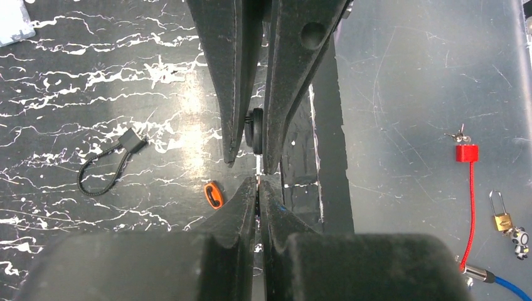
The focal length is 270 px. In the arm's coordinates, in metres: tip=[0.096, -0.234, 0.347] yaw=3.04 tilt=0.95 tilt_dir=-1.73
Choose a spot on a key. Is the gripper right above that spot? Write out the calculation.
Key: at (255, 133)
Going straight down, the gripper lands at: (244, 176)
Offset right in the picture ≈ -0.003 m
Offset up in the picture ≈ 0.026 m
Picture right, in the arm's axes = (cos(yaw), sin(yaw)) = (cos(3.04), sin(3.04)) = (-0.995, 0.101)
Picture up, in the arm's axes = (-sin(yaw), cos(yaw)) = (-0.101, -0.995)
Move = offset right · picture right + offset up · picture up = -0.003 · (-0.995, 0.101) + 0.026 · (-0.101, -0.995) = (0.000, -0.026) m
Target = tip + move = (0.096, -0.234) + (0.000, -0.026) = (0.096, -0.260) m
Distance to move = √(0.000² + (-0.026)²) = 0.026 m
Lined up (within 0.02 m)? 0.026 ≥ 0.02, so no
